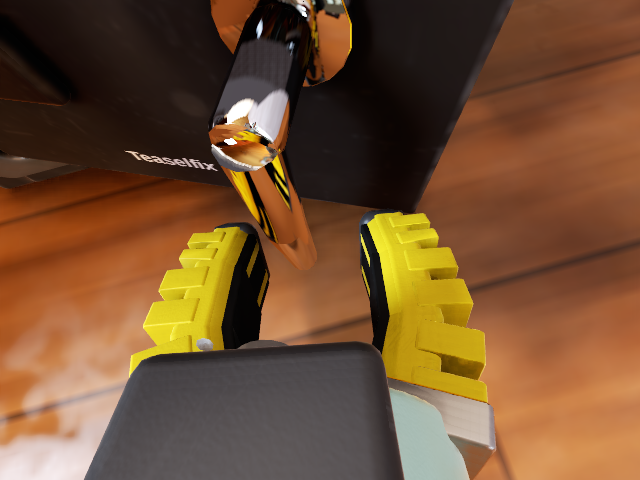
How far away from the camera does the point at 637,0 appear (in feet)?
0.911

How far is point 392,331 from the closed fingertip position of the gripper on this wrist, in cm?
5.2

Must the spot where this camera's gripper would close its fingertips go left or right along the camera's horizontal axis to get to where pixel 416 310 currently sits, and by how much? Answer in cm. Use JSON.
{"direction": "right", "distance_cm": 2.9}

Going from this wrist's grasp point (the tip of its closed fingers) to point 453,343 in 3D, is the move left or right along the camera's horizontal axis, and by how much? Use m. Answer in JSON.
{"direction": "right", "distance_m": 0.036}

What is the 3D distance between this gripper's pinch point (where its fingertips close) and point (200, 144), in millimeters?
89

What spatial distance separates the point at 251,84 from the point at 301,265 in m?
0.103

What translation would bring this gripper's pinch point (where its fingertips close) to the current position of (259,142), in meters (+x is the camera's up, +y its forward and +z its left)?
(0.031, -0.057, 0.010)

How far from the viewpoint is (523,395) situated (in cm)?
18.6

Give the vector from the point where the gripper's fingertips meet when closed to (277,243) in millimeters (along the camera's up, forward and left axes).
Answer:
(8, -7, 13)

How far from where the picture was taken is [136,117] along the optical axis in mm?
154

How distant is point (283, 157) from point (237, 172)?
12 mm

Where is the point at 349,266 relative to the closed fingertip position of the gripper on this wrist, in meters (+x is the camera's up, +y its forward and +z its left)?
(-0.008, 0.089, -0.023)

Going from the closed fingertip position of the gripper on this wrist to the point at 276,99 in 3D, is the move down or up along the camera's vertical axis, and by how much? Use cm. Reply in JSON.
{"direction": "up", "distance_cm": 4.1}

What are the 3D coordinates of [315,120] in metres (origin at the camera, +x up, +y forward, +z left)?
(0.048, 0.131, 0.002)

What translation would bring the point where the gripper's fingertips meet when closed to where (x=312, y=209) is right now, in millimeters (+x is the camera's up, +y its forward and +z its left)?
(32, 106, 2)

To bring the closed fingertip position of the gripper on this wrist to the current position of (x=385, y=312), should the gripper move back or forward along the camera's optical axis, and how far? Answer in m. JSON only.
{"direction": "back", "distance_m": 0.039}

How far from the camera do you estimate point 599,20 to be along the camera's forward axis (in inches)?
10.78

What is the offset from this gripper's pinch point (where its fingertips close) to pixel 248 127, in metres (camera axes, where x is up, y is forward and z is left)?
(0.034, -0.060, 0.012)

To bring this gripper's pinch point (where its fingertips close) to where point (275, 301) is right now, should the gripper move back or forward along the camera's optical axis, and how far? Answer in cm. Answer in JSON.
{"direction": "forward", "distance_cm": 8.5}

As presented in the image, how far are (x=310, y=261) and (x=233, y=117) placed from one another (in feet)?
0.335
